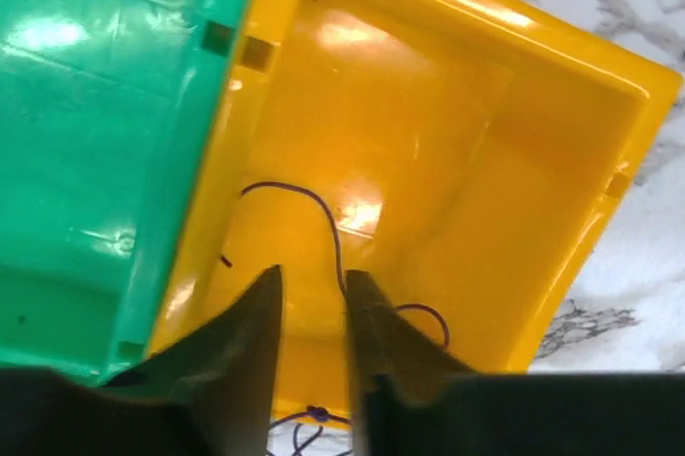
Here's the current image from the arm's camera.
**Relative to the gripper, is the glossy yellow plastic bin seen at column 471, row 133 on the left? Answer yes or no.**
no

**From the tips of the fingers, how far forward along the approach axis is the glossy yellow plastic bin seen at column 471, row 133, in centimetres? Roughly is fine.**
9 centimetres

